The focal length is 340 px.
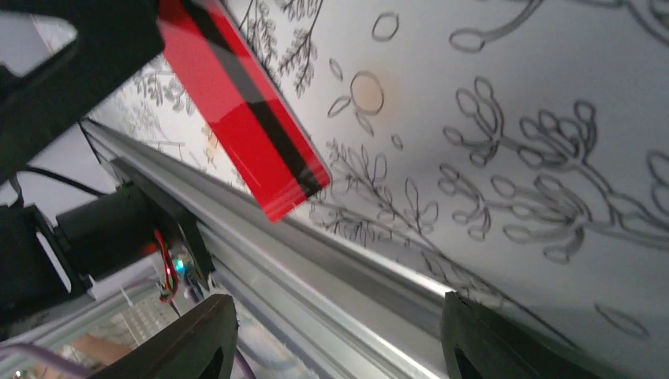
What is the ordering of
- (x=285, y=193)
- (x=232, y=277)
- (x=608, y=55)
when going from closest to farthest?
(x=608, y=55) → (x=285, y=193) → (x=232, y=277)

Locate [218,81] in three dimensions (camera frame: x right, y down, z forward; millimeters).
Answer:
(-39, -37, 112)

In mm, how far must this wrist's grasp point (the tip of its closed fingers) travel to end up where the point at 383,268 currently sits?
18

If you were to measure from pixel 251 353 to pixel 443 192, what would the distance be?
0.263 metres

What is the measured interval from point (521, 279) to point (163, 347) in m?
0.069

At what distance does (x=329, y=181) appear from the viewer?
0.310 ft

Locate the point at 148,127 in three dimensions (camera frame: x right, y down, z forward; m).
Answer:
(-0.120, -0.042, 0.216)

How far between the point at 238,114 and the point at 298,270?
66 mm

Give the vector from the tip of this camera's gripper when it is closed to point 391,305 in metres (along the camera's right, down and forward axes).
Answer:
(0.016, 0.003, 0.015)

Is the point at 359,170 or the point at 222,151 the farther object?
the point at 222,151

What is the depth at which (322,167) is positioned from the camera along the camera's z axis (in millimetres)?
94

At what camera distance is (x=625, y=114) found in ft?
0.135

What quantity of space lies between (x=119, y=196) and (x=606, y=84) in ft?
1.026

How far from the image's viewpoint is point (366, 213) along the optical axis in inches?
3.49

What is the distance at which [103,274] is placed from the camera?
0.263m

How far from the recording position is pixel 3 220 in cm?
22.5

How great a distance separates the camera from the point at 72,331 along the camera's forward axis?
0.567 m

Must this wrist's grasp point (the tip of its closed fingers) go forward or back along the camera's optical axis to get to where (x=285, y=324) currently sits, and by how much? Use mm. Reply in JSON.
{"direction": "forward", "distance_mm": 85}

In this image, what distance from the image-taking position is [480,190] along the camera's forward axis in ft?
0.199

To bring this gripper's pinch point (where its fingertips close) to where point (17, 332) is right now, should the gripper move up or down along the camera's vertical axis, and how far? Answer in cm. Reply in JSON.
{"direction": "down", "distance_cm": 5.9}

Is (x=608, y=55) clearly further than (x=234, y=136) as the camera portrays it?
No

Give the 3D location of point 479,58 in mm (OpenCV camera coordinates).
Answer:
(22, -20, 51)

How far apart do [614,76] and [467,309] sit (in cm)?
5.5

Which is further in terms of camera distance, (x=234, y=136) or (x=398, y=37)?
(x=234, y=136)

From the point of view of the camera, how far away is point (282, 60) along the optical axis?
8.6cm

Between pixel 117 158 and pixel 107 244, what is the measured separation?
0.126 m

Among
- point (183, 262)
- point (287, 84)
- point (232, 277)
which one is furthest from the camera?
point (183, 262)
